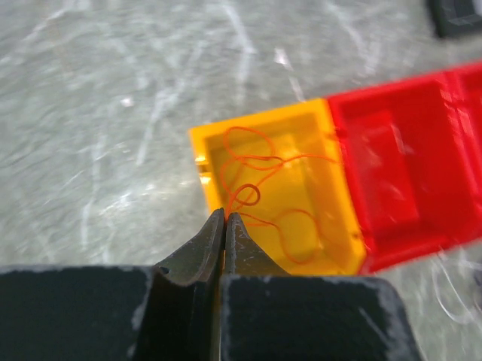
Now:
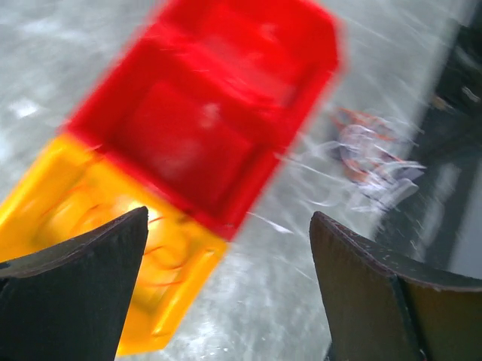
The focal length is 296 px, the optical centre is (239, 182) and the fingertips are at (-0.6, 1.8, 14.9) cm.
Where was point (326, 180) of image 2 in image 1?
[451, 295]
